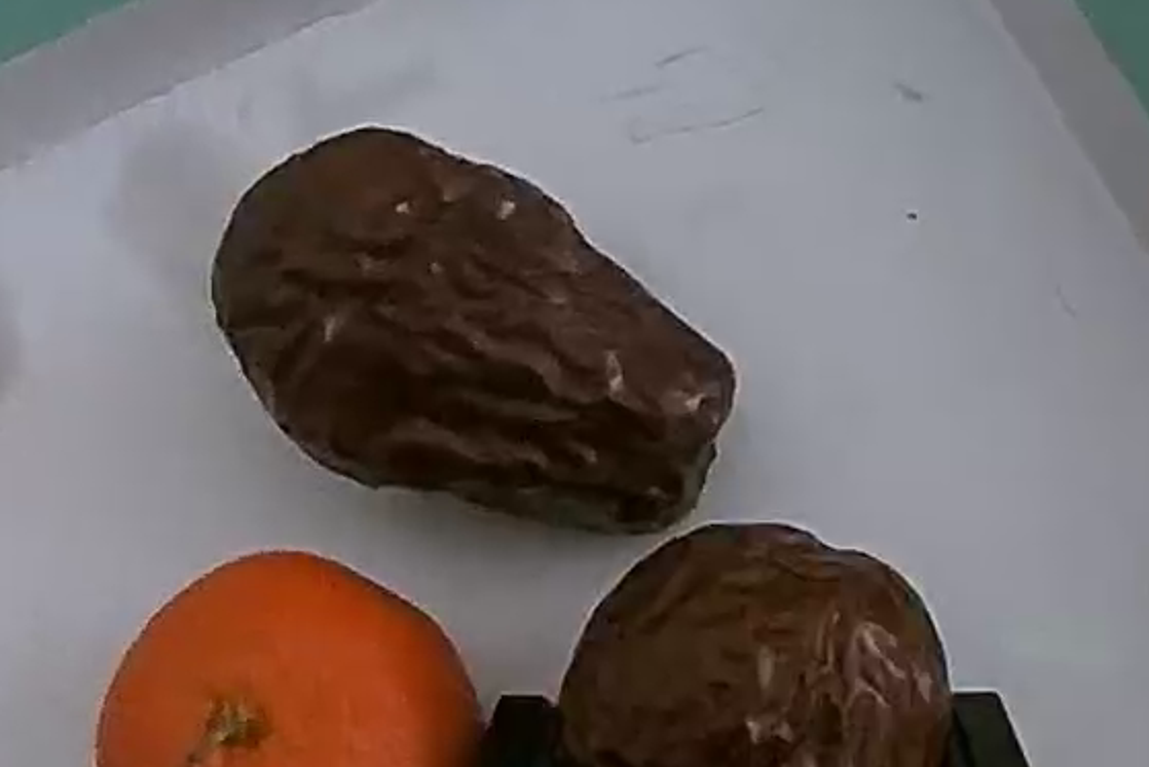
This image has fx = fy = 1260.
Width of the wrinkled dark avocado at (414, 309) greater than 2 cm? yes
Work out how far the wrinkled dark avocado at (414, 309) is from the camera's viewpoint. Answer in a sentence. The distance from the camera to the wrinkled dark avocado at (414, 309) comes out to 11.6 cm.
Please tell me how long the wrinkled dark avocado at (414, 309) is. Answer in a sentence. The length of the wrinkled dark avocado at (414, 309) is about 5.4 cm.
